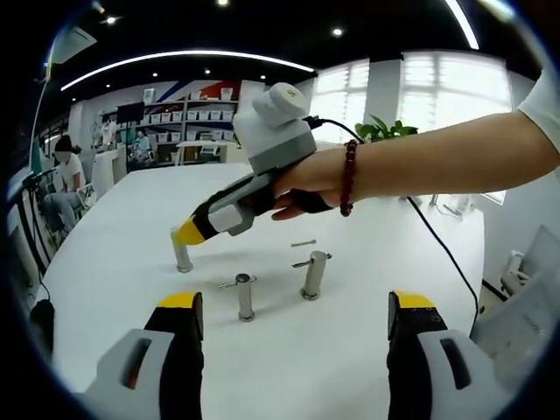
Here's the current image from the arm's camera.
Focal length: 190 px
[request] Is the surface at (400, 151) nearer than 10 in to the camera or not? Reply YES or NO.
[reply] YES
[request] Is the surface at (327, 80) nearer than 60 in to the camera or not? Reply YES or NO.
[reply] NO
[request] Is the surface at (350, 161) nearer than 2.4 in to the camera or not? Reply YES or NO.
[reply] NO
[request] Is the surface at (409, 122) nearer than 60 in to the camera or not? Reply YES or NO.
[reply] NO
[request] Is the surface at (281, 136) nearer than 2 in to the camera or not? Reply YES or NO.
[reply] NO
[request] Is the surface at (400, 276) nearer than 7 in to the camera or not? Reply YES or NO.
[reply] NO
